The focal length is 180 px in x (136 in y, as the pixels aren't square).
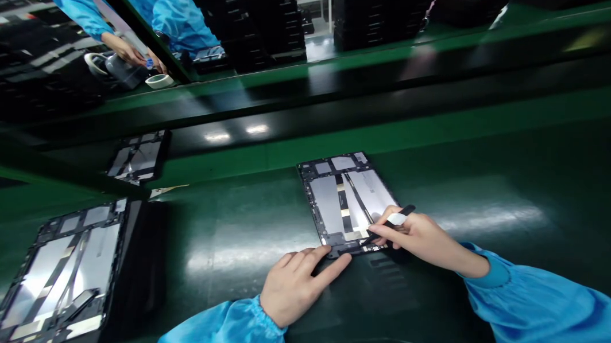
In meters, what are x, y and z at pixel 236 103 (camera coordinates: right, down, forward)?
(-0.318, -0.418, 0.842)

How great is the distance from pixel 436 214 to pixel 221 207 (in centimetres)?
41.4

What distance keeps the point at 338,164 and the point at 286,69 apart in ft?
2.351

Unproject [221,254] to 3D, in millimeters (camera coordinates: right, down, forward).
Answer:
(-150, 197, 324)

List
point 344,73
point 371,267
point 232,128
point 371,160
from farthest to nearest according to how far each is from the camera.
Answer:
point 232,128 > point 344,73 > point 371,160 > point 371,267

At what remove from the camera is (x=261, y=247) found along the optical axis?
32.7 cm

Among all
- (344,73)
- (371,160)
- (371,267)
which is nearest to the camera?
(371,267)

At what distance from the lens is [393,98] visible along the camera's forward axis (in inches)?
38.64

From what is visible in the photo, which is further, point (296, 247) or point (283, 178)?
point (283, 178)

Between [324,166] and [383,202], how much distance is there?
145 mm

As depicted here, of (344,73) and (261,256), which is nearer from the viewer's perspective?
(261,256)

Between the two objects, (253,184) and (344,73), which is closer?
(253,184)

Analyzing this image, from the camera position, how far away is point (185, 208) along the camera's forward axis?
0.394 metres

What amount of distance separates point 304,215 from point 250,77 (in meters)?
0.801

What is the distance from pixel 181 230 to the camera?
36.4 cm

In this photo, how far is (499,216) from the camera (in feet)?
1.048

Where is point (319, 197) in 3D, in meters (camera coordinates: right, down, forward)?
(0.027, 0.067, 0.347)

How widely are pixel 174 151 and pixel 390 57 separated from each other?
103.0 centimetres

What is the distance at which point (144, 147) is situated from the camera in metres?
0.542

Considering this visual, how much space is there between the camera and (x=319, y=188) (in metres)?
0.358

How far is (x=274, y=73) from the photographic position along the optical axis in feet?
2.577

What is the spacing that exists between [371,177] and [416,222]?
14.3 centimetres

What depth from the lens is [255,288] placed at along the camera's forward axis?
0.953 ft
